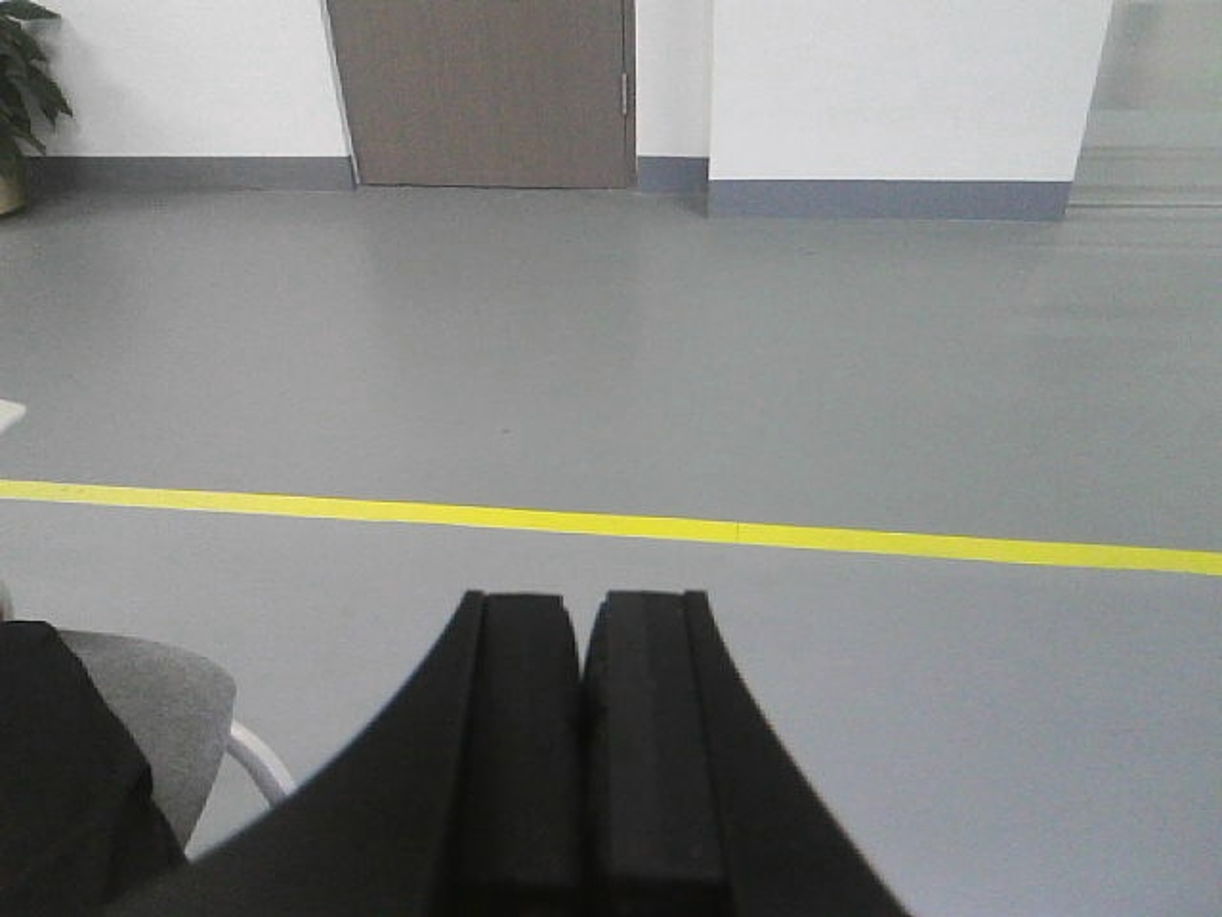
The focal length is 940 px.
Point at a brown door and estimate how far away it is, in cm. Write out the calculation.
Location: (482, 90)
Edge pixels: (342, 94), (634, 94)
Apparent span = 634 − 342 = 292 px
Real span ≈ 92.6 cm
Distance from the camera = focal length × real span ÷ apparent span = 940 × 92.6 ÷ 292 = 298.1 cm
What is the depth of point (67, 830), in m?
0.533
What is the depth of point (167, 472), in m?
1.777
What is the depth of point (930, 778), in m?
1.123
